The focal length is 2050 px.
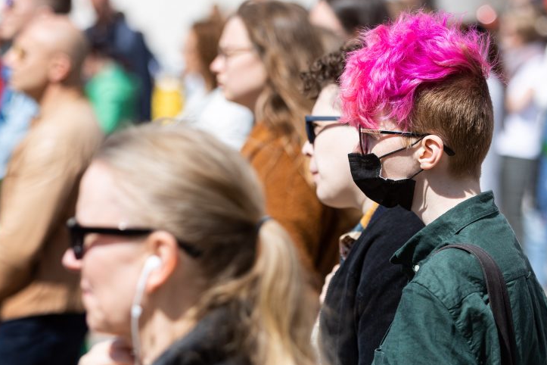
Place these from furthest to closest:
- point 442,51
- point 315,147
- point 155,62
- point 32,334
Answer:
point 155,62, point 32,334, point 315,147, point 442,51

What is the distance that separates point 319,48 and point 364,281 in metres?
2.37

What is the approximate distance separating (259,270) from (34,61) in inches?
194

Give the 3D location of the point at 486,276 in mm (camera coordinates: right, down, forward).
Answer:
(431, 190, 4144)

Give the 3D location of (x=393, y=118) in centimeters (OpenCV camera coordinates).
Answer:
(27, -14, 459)

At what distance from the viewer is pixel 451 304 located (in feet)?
13.5

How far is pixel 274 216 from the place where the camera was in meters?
6.59

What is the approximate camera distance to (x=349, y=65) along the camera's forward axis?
483cm

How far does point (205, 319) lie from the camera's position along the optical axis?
12.0ft

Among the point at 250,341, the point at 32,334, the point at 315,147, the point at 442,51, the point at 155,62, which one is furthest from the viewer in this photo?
the point at 155,62

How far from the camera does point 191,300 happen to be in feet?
12.3

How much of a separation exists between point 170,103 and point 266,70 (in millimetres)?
15513

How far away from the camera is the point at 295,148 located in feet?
22.4

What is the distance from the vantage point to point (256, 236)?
380 cm

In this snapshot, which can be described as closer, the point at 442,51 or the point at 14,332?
the point at 442,51

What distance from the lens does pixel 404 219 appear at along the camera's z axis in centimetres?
510

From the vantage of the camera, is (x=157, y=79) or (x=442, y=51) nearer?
(x=442, y=51)

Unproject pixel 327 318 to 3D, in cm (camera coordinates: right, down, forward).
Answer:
(13, 34, 509)

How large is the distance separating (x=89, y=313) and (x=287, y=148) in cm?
297

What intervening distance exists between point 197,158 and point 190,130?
6.4 inches

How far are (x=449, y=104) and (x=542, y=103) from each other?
11.0 meters

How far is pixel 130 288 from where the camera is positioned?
375cm

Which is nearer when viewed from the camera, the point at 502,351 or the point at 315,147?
the point at 502,351
